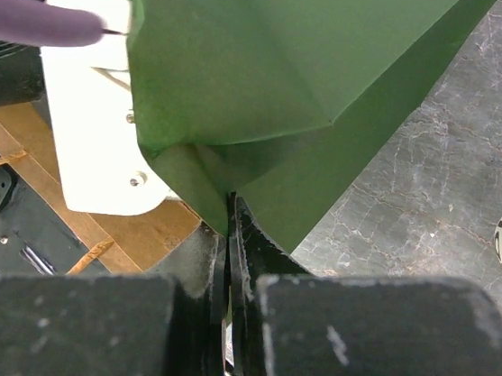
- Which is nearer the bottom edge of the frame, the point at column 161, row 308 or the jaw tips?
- The point at column 161, row 308 is nearer the bottom of the frame than the jaw tips.
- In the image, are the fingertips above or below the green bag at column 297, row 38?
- The fingertips appear below the green bag at column 297, row 38 in the image.
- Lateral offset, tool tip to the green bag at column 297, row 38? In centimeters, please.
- I'd say 2.3 centimeters to the right.
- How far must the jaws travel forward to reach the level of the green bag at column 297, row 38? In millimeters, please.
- The green bag at column 297, row 38 is 32 millimeters ahead.
